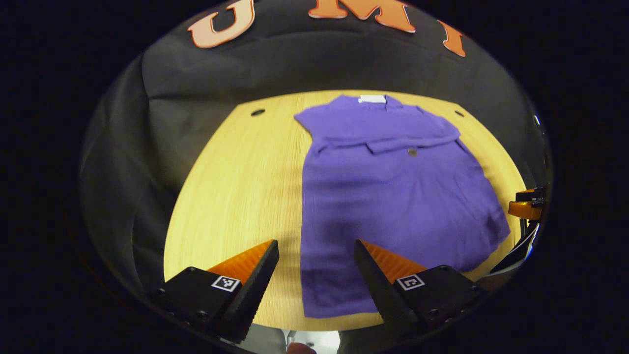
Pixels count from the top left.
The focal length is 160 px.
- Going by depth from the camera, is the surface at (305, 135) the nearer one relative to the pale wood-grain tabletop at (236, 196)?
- no
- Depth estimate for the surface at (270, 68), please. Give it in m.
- roughly 0.391 metres
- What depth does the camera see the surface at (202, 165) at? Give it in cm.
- roughly 31.4 centimetres
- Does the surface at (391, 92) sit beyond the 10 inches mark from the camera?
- yes
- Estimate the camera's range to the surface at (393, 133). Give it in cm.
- roughly 27.7 centimetres
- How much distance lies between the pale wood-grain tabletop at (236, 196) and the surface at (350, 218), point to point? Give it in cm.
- roughly 18.4 centimetres
